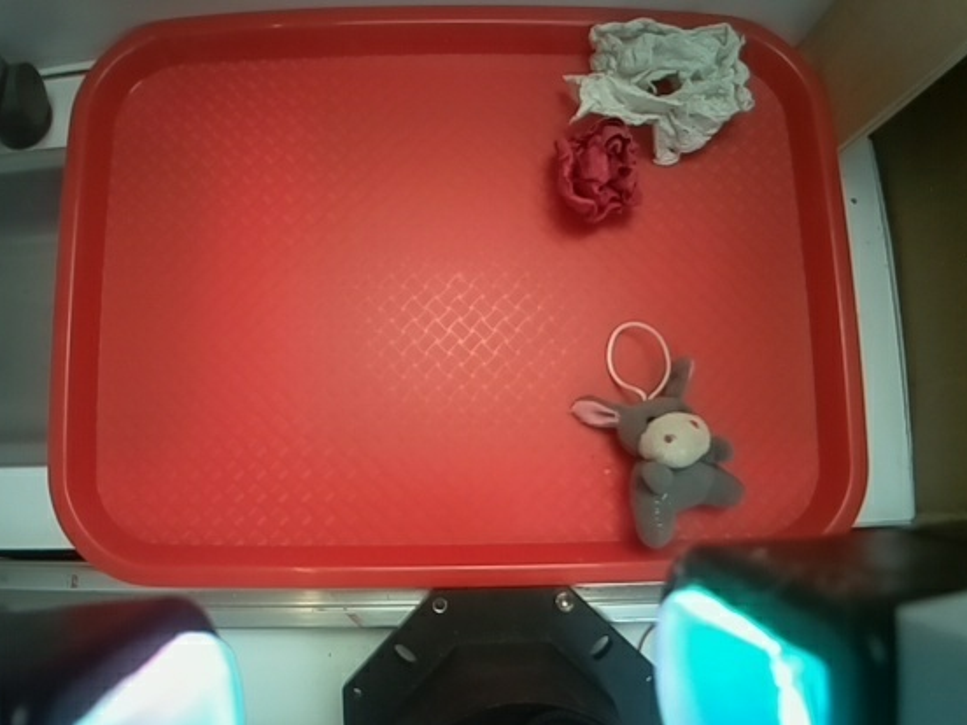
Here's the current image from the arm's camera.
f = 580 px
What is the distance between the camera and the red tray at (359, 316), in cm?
29.5
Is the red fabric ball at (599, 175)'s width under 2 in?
Yes.
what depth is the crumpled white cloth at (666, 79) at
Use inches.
11.2
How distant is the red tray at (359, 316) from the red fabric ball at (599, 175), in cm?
13.3
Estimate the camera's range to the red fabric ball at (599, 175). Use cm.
25.8
